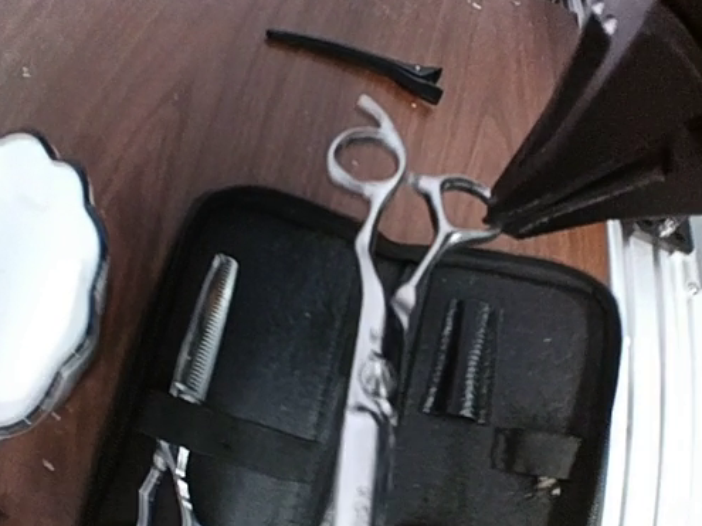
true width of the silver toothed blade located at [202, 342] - 0.014 m
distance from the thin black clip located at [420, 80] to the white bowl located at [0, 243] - 0.241 m
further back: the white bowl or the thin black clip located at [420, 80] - The thin black clip
